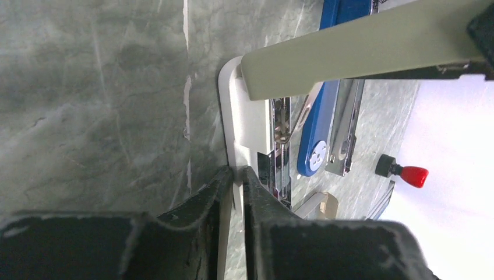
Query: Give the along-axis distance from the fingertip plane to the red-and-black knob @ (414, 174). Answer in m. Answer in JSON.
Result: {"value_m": 0.145}
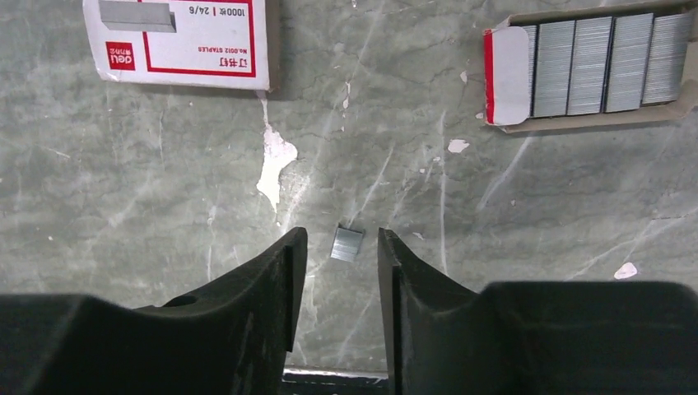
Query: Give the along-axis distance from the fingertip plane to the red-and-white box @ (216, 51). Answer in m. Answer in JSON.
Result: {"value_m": 0.044}
